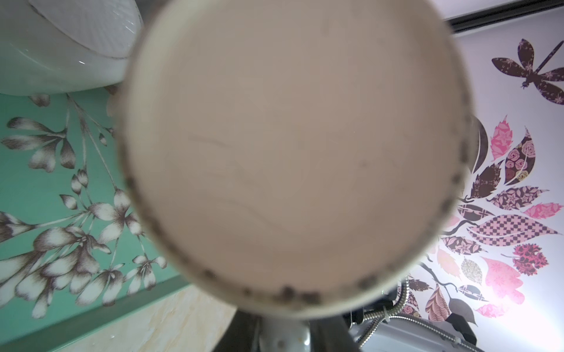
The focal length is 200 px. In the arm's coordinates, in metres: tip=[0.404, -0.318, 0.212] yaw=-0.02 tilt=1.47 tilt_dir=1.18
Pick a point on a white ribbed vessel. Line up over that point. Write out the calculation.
White ribbed vessel: at (60, 46)
Where the gripper would land: (9, 301)
Error right in the image ≈ -0.095 m (as if seen from straight overhead; perspective puts the point's pixel right of the landing spot)
Error up in the image ≈ 0.088 m
Image right, in the arm's axes = (cos(yaw), sin(yaw)) = (cos(-0.02), sin(-0.02)) = (1.000, -0.020)
Image up, in the arm's axes = (-sin(yaw), cos(yaw)) = (0.020, 1.000)
Move = error right · image right + error up · image up = -0.095 · (1.000, -0.020) + 0.088 · (0.020, 1.000) = (-0.093, 0.090) m
New position = tip + move = (0.404, -0.318) + (-0.093, 0.090) = (0.311, -0.228) m
Length of the move = √((-0.093)² + 0.090²) = 0.129 m
Lined up to begin with (within 0.02 m)? 0.129 ≥ 0.02, so no
